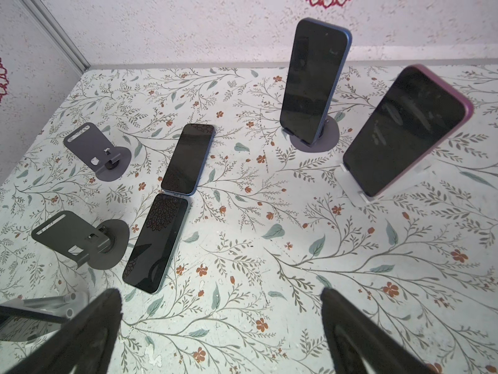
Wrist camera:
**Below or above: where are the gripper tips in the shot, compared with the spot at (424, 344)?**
above

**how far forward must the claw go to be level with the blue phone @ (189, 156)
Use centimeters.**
about 32.0 cm

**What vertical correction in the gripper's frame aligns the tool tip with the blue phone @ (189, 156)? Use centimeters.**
down by 5.5 cm

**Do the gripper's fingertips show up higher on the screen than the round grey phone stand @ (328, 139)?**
no

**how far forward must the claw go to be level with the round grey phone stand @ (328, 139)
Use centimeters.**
about 29.0 cm

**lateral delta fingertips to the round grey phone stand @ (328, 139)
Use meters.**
right by 0.189 m

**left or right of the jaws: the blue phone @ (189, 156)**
left

